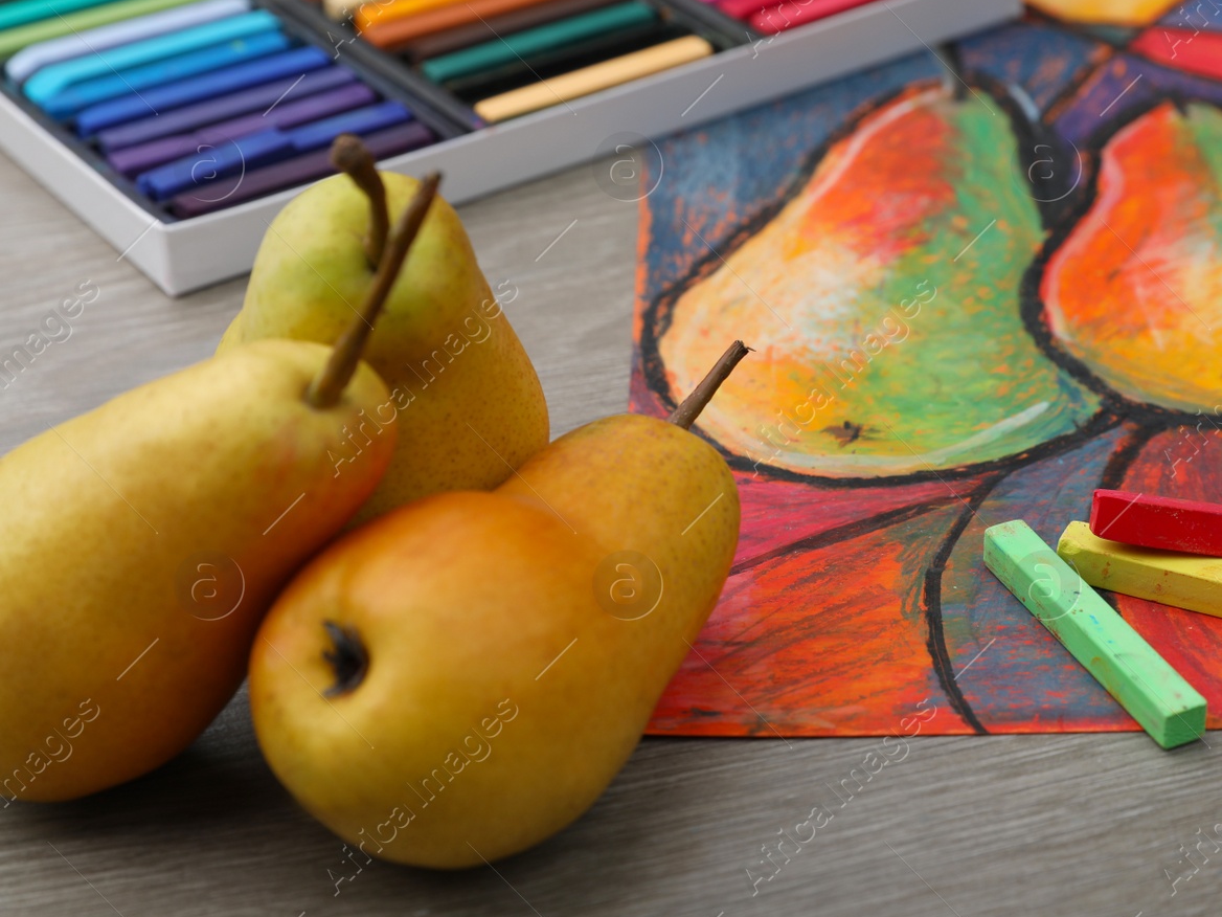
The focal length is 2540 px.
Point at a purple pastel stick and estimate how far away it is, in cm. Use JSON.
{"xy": [240, 127], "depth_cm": 57.4}
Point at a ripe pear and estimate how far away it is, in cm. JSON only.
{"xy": [496, 641], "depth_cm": 38.1}
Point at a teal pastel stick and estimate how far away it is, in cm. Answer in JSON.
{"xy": [144, 52], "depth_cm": 59.9}
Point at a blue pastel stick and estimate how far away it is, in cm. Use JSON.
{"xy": [265, 148], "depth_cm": 56.6}
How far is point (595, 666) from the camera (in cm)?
38.9
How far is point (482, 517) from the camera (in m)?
0.393
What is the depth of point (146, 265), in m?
0.547
